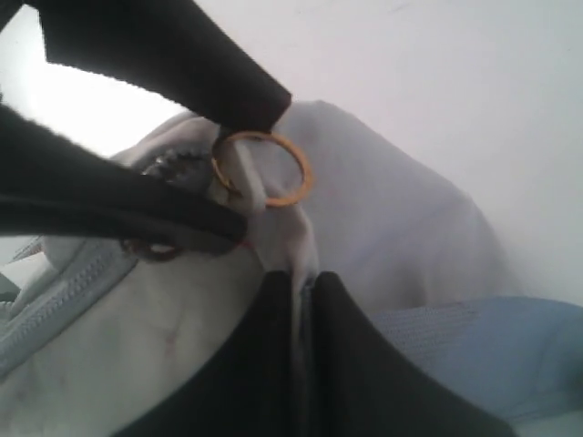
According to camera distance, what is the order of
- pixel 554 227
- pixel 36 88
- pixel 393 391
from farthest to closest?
pixel 36 88
pixel 554 227
pixel 393 391

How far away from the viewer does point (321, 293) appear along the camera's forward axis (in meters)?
0.102

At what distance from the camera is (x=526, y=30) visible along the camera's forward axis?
326 mm

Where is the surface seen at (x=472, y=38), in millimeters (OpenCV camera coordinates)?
(136, -121, 339)

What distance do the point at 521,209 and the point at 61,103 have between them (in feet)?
1.510

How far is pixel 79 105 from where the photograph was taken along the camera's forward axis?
47.8 centimetres

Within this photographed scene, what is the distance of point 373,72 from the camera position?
0.356 m

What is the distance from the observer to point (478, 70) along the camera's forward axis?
0.321m

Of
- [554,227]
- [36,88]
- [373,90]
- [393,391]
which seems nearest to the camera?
[393,391]

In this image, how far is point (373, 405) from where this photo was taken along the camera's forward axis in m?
0.063

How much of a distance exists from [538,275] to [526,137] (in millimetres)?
92

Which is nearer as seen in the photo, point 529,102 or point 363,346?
point 363,346

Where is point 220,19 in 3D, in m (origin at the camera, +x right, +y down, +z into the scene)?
(-0.073, -0.191, 0.477)

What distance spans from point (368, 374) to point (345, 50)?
349 millimetres

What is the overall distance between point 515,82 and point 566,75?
0.098 feet

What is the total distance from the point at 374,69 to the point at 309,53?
0.069m

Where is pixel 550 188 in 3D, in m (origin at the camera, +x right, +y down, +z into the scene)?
(0.147, -0.007, 0.256)

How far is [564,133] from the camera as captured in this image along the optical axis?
0.890 feet

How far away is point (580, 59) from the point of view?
29.6 centimetres

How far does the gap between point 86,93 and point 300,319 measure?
0.468 m

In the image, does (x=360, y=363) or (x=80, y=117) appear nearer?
(x=360, y=363)

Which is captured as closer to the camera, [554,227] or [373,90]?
[554,227]

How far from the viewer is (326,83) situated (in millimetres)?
368
